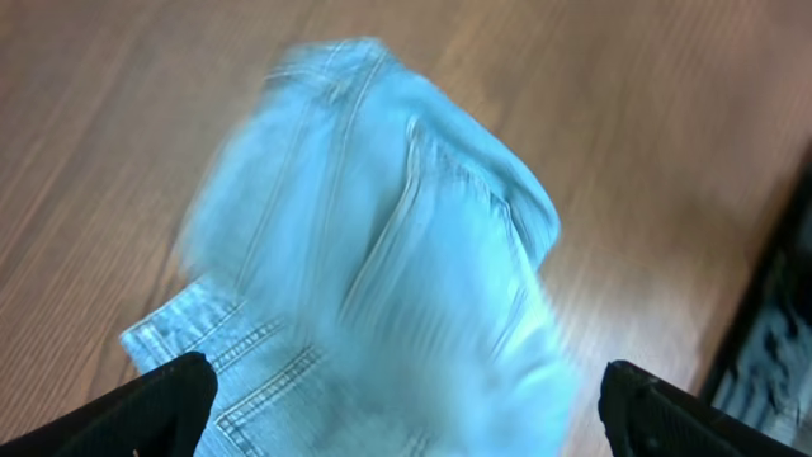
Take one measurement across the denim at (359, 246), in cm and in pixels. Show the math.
True size ≈ 31.4 cm
Edges: (182, 246), (551, 246)
Apparent size = 551 - 182 = 369 px
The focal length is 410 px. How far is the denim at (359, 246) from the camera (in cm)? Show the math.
Depth = focal length × true size / apparent size = 410 × 31.4 / 369 = 34.9 cm
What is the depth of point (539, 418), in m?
0.367
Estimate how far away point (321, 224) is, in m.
0.345
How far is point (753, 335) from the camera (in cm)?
38.2
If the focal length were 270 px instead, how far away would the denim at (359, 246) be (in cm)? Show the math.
Depth = focal length × true size / apparent size = 270 × 31.4 / 369 = 23.0 cm
